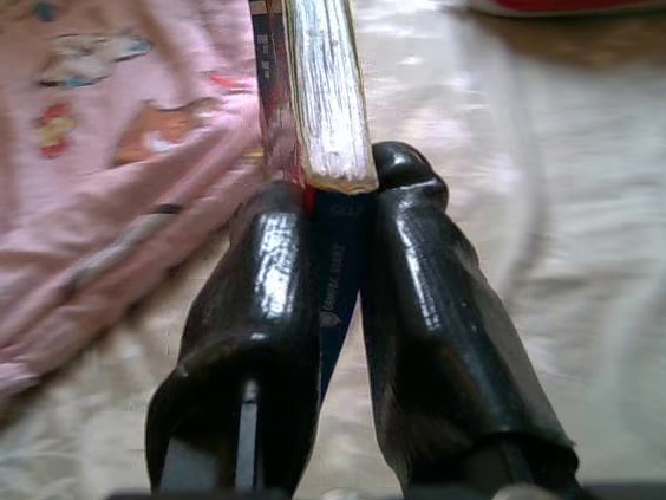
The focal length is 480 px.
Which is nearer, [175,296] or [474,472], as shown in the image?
[474,472]

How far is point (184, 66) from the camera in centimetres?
69.6

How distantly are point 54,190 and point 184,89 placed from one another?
8.86 inches

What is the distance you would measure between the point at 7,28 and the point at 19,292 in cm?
73.8

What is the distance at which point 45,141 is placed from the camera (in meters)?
0.643

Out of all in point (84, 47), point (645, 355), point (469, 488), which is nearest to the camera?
point (469, 488)

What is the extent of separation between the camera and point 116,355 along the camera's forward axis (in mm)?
445

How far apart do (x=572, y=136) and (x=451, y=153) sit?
5.42 inches

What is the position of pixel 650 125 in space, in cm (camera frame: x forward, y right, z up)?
(53.7, 35.9, 14.1)

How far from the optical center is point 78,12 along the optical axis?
35.32 inches

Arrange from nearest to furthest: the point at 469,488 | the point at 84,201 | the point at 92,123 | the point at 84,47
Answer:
the point at 469,488 → the point at 84,201 → the point at 92,123 → the point at 84,47

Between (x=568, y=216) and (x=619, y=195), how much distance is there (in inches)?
2.35

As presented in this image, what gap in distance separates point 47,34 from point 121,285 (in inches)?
26.87

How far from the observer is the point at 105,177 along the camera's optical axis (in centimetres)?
47.7

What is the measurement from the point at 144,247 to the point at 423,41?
1.679 feet

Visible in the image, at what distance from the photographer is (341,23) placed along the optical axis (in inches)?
3.66

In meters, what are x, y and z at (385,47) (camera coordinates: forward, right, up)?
(0.712, 0.079, 0.310)

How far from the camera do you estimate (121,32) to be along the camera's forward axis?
0.824 m

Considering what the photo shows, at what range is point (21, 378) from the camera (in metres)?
0.415

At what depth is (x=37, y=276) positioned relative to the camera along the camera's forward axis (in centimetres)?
43.6

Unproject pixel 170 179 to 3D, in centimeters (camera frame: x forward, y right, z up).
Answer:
(48.6, -17.2, 7.4)

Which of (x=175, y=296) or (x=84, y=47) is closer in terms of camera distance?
(x=175, y=296)
